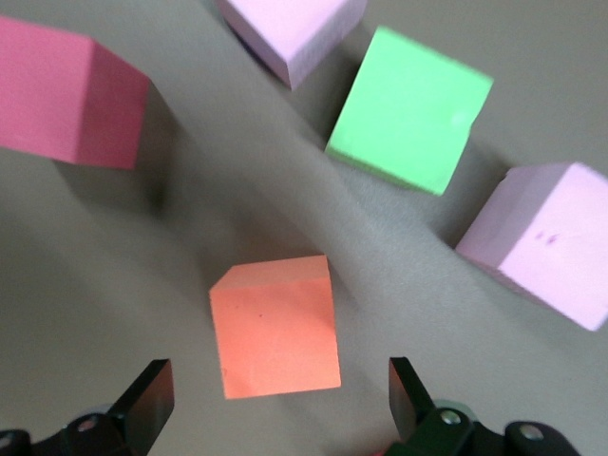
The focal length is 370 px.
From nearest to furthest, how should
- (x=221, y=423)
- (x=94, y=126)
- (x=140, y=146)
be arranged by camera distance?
(x=94, y=126), (x=140, y=146), (x=221, y=423)

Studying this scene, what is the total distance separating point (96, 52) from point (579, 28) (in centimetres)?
27.2

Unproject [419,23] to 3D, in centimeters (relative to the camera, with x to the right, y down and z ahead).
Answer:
(6.9, -12.5, 22.1)

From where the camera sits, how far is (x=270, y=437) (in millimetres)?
255

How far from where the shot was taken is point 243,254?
24.0cm

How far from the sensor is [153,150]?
0.23 metres

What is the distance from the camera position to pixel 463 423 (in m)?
0.10

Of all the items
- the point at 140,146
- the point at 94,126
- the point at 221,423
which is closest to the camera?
the point at 94,126

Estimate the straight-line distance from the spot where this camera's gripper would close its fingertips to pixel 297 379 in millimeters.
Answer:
25

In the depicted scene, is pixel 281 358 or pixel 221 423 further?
pixel 221 423

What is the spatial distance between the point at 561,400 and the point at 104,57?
0.35 m

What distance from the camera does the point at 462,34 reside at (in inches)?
8.72

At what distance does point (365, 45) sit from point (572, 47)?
125 millimetres

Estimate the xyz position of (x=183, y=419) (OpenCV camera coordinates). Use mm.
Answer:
(-85, 133, 255)

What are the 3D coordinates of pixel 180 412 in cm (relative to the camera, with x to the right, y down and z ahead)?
(-8.8, 12.8, 25.4)

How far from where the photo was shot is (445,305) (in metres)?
0.24

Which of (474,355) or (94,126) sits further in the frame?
(474,355)

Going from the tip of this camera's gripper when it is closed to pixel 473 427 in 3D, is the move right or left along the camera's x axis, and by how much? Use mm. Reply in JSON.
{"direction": "right", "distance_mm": 57}

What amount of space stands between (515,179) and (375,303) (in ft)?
0.37

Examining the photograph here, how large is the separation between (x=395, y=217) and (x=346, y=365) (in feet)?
0.34

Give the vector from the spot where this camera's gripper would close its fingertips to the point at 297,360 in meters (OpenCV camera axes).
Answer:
(0.007, 0.005, 0.018)

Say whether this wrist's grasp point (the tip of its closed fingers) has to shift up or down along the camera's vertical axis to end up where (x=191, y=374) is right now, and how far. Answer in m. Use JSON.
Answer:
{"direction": "down", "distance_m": 0.040}

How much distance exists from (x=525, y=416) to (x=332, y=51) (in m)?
0.27

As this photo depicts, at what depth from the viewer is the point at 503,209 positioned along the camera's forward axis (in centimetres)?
20.8

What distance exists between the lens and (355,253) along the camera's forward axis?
23.8 cm

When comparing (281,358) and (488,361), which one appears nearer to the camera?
(281,358)

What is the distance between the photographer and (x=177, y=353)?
249 millimetres
